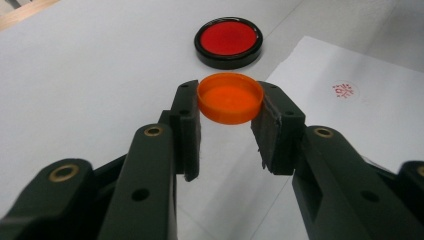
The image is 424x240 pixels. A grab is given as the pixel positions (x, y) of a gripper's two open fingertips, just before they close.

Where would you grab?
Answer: [[186, 47], [273, 43]]

